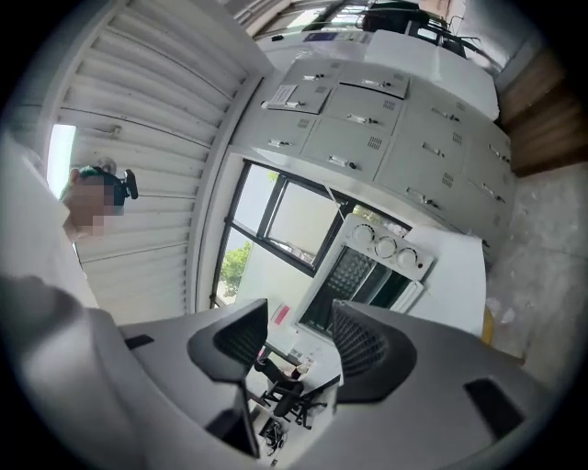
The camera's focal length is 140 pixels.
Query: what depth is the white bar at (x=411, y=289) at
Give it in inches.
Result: approx. 11.4 inches
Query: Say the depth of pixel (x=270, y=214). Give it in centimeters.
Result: approx. 175.2 centimeters
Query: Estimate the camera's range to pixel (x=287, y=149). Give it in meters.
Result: approx. 0.811 meters
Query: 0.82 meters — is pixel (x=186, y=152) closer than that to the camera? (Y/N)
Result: N
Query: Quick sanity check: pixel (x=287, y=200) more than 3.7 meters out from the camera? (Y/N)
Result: N
